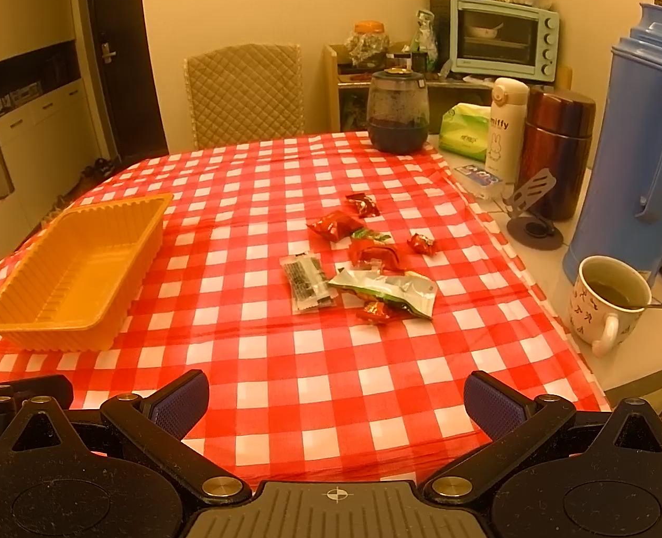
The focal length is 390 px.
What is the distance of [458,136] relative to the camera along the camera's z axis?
74.6 cm

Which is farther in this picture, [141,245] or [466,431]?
[141,245]

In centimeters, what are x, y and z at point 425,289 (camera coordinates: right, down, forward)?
(10.1, 2.2, 41.1)

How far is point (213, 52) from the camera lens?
121.8 cm

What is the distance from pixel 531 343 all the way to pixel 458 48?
122.5cm

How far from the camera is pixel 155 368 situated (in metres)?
0.358

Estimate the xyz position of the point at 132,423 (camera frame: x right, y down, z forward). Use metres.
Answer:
(-0.045, 0.034, 0.075)

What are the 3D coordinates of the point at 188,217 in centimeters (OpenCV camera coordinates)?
(-23.0, -8.5, 60.3)

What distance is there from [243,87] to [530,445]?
4.805ft

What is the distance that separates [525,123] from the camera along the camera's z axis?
52.3 cm

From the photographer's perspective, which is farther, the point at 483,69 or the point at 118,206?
the point at 483,69

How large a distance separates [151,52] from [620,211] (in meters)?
1.721

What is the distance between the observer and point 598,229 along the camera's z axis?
37.3 cm

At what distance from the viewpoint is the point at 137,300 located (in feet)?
1.457

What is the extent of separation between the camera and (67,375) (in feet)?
1.137

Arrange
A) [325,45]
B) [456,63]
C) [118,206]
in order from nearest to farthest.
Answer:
1. [118,206]
2. [456,63]
3. [325,45]

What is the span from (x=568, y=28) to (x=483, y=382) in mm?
1575

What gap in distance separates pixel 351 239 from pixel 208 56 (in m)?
1.116

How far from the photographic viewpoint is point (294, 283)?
430 mm

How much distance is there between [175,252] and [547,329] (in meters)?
0.481

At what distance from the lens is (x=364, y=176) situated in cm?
67.7

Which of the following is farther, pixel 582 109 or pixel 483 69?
pixel 483 69

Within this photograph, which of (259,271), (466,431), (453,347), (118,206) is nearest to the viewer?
(466,431)
